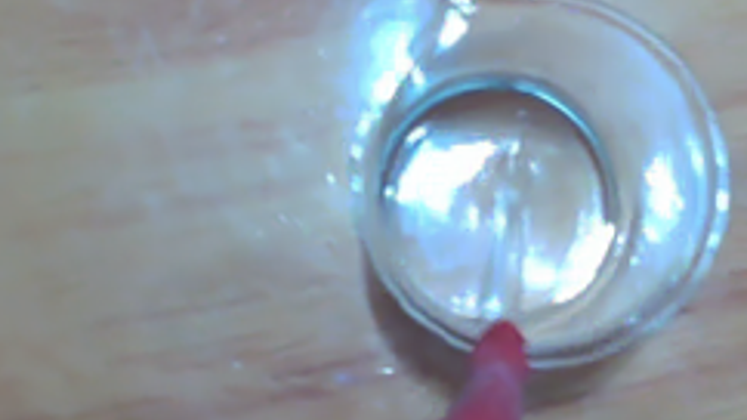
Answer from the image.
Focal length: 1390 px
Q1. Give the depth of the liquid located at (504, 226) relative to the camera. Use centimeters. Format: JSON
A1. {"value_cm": 34.7}

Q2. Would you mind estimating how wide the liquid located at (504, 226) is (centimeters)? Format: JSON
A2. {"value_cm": 5.7}

